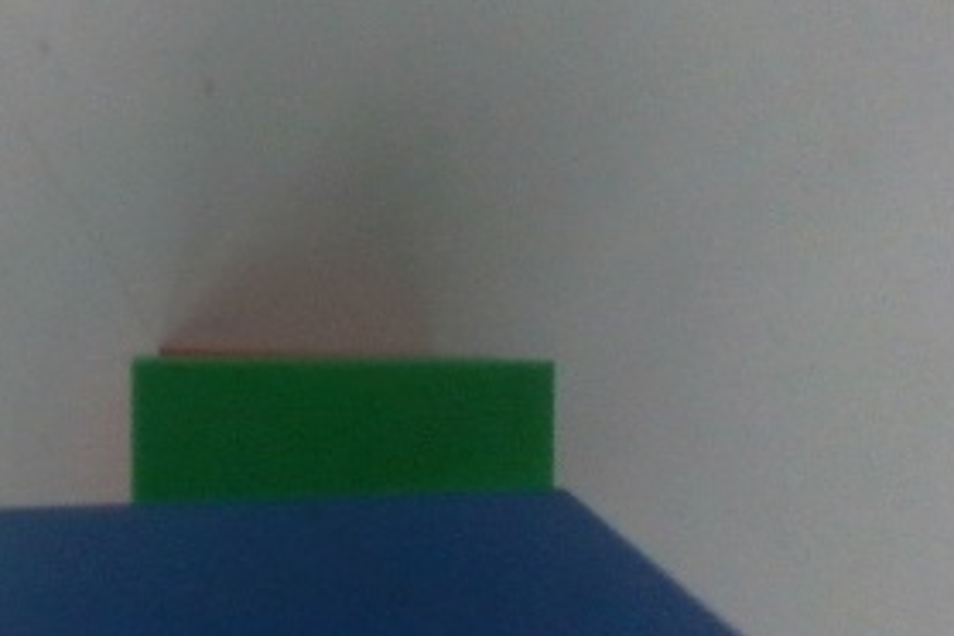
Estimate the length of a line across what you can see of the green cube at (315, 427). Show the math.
Real size ≈ 4.8 cm
Edges: (135, 427), (552, 427)
Size in the image = 552 - 135 = 417 px
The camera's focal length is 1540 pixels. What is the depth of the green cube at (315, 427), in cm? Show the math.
Depth = focal length × real size / size in the image = 1540 × 4.8 / 417 = 17.7 cm
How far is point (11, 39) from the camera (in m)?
0.275
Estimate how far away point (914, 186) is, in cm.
27.8
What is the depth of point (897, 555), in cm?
28.1
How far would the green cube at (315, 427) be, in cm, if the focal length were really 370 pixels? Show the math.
Depth = focal length × real size / size in the image = 370 × 4.8 / 417 = 4.3 cm
